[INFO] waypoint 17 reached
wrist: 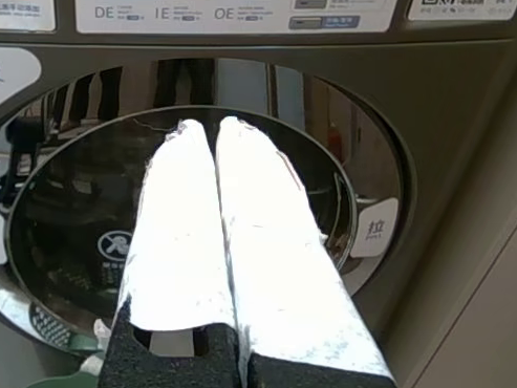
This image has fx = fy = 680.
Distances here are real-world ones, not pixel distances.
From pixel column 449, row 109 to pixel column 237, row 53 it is 9.8 inches.
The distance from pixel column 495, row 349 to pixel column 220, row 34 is 29.2 inches.
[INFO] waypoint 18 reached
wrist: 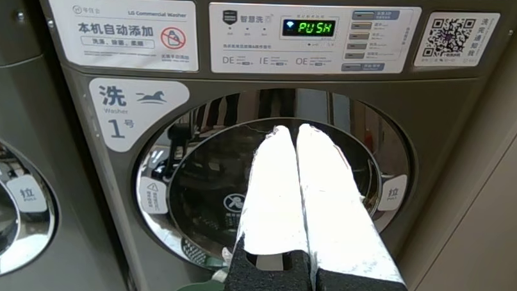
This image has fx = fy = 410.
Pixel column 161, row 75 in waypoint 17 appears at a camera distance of 25.1 inches.
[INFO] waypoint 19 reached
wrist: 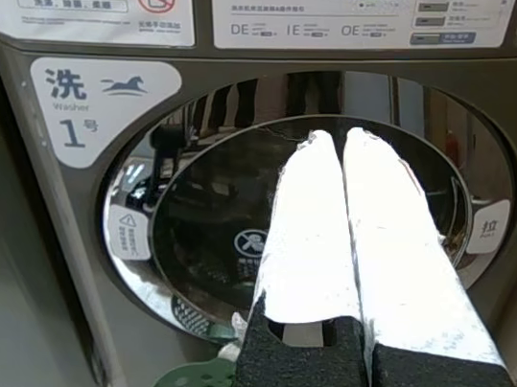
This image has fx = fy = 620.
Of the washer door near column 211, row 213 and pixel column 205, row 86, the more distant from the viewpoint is the washer door near column 211, row 213.
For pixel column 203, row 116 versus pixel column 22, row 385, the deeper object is pixel column 22, row 385.
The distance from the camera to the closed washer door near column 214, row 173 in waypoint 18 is 30.3 inches.
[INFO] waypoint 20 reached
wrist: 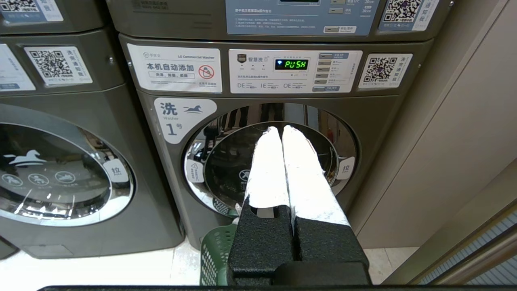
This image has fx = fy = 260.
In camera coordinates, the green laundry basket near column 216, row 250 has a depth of 39.0 inches.
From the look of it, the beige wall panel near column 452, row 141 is 29.7 inches from the camera.
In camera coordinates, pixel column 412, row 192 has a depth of 36.8 inches.
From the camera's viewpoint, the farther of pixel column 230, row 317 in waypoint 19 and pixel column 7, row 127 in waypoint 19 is pixel column 230, row 317 in waypoint 19.
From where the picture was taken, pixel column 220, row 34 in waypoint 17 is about 24.0 inches away.
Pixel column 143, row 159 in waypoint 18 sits 28.9 inches from the camera.
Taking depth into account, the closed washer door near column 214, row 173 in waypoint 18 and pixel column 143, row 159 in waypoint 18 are 5.0 inches apart.
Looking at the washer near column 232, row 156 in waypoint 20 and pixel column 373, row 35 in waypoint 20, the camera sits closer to pixel column 373, row 35 in waypoint 20.
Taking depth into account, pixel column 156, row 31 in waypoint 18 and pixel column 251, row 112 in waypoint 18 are 7.5 inches apart.
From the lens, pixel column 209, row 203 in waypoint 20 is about 35.9 inches away.
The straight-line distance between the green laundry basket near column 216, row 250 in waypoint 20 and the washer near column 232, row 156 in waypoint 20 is 16.9 inches.
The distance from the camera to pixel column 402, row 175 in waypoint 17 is 32.3 inches.
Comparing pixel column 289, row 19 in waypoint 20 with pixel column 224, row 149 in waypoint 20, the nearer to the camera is pixel column 289, row 19 in waypoint 20.
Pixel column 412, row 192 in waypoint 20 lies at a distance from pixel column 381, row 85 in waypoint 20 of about 20.0 inches.
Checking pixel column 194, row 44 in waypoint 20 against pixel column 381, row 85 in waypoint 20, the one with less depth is pixel column 194, row 44 in waypoint 20.
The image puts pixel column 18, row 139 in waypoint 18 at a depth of 28.0 inches.
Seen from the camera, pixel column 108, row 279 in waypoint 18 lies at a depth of 41.7 inches.
